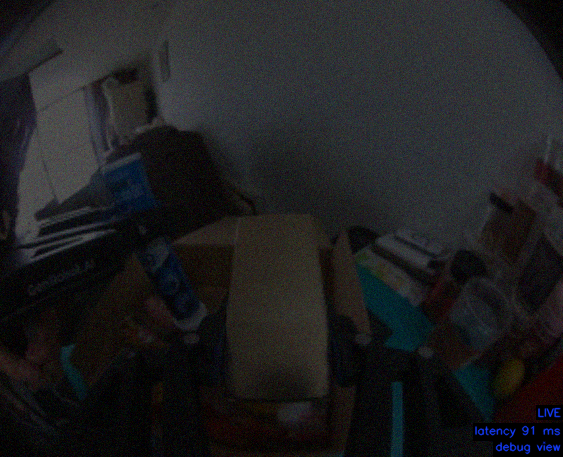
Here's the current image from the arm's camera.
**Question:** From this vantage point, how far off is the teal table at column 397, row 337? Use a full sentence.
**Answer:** From where the picture was taken, the teal table at column 397, row 337 is about 9.5 inches away.

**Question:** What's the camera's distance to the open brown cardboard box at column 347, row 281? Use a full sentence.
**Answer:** In camera coordinates, the open brown cardboard box at column 347, row 281 has a depth of 7.9 inches.

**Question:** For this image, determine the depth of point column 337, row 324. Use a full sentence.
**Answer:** The estimated depth of point column 337, row 324 from the camera is 3.3 inches.

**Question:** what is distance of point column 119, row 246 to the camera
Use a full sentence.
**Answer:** From the lens, point column 119, row 246 is about 2.9 inches away.

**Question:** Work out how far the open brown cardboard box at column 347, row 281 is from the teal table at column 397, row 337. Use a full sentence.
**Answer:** As the crow flies, the open brown cardboard box at column 347, row 281 to the teal table at column 397, row 337 is 5.6 inches.

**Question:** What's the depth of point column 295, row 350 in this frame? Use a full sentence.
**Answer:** The distance from the camera to point column 295, row 350 is 3.1 inches.

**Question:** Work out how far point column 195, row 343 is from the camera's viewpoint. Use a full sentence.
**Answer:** Point column 195, row 343 lies at roughly 2.8 inches from the camera.

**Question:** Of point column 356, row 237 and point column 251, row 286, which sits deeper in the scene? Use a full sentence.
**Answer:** Of point column 356, row 237 and point column 251, row 286, the one with the larger depth is point column 356, row 237.

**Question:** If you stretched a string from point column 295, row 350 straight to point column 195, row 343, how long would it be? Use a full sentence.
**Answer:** Between point column 295, row 350 and point column 195, row 343, the distance is 1.5 inches.

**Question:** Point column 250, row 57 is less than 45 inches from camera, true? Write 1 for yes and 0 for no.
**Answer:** 1

